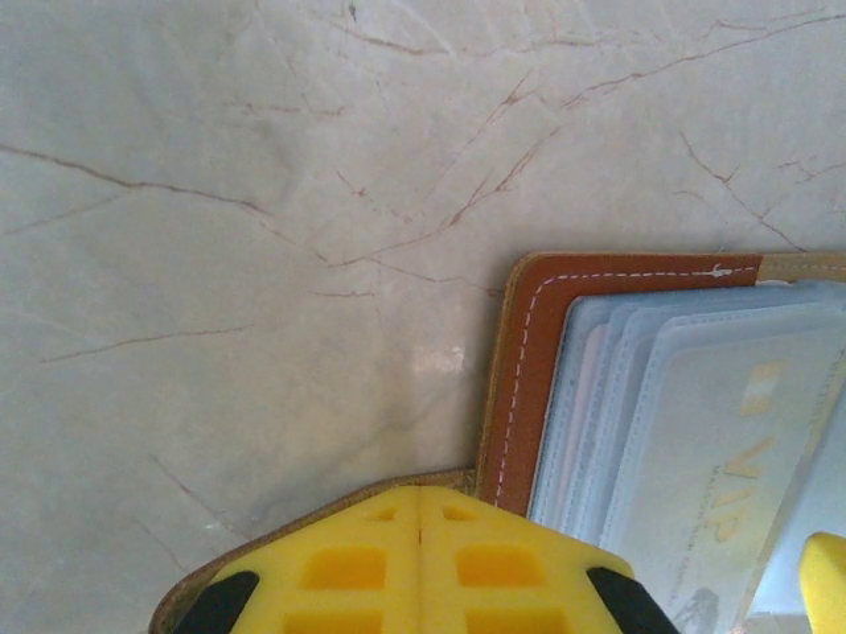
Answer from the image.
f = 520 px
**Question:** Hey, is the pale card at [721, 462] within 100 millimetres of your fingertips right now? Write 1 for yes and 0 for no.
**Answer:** 1

